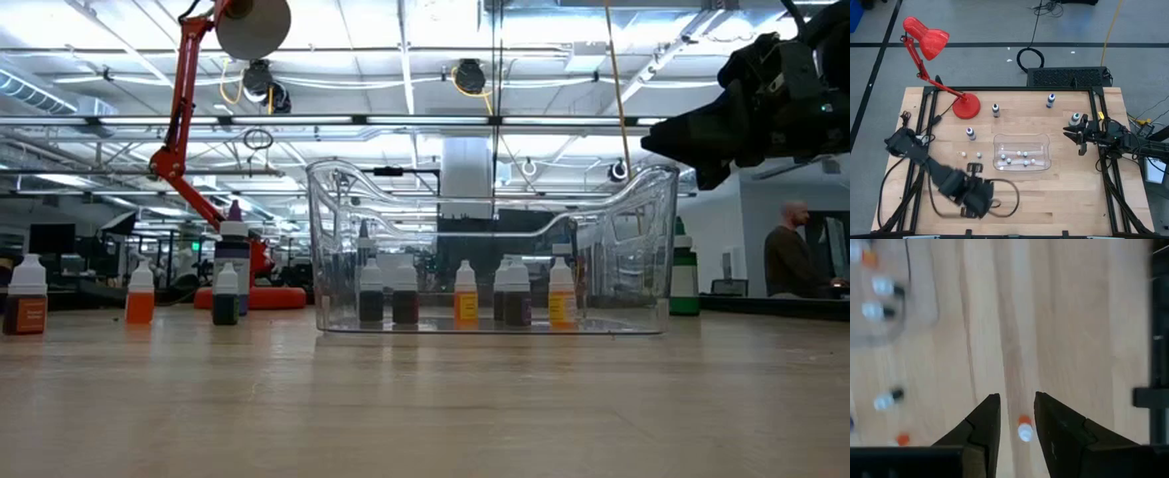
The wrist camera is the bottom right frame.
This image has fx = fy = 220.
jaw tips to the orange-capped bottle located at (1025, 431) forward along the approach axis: 0.127 m.
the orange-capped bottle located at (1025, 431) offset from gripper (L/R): 0.027 m right.
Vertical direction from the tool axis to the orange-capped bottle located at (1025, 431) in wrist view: Down.
